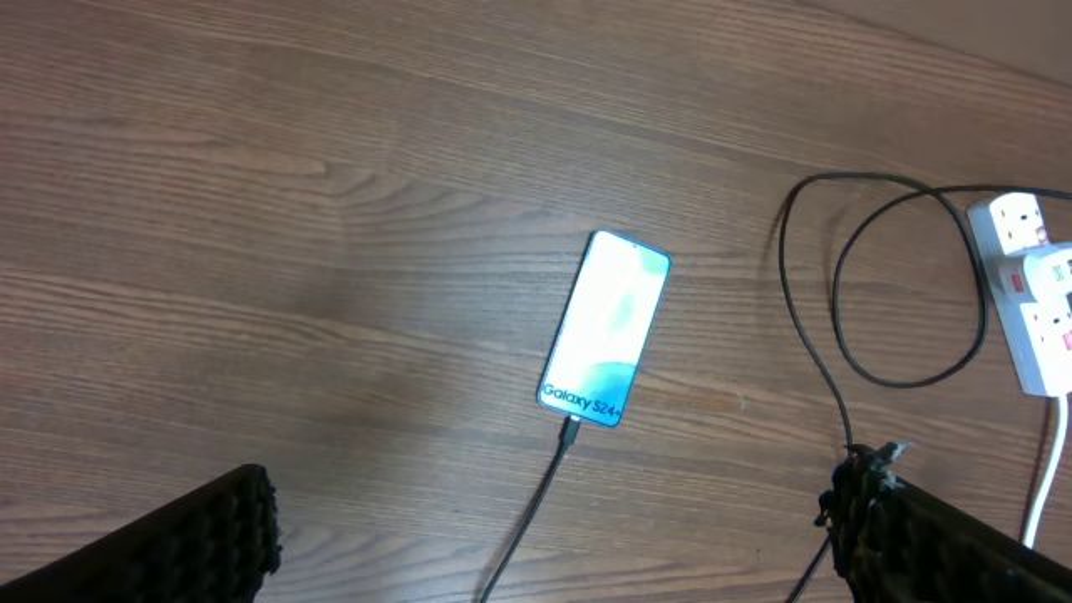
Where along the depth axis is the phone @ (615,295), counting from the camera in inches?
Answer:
18.4 inches
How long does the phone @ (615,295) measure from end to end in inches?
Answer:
6.1 inches
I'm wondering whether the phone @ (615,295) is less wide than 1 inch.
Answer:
nope
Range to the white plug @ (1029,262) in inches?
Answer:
19.8 inches
